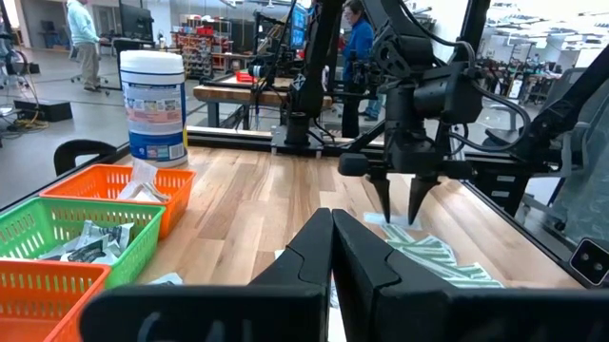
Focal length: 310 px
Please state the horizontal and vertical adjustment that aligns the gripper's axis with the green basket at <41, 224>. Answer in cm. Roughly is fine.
33 cm to the left, 12 cm down
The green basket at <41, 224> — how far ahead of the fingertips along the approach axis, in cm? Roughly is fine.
About 22 cm
